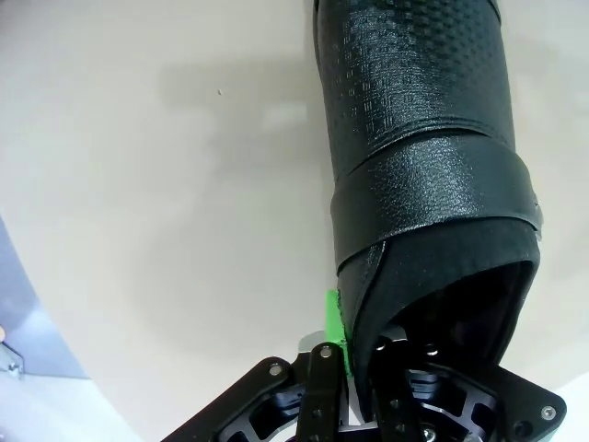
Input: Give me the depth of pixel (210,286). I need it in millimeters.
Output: 187
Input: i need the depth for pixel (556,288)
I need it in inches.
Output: 8.3
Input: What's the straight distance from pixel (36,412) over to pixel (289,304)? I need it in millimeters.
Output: 2817
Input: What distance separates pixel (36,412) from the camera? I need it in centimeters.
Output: 167.6
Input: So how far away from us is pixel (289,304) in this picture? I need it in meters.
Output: 0.195
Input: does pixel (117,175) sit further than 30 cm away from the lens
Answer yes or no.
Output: no
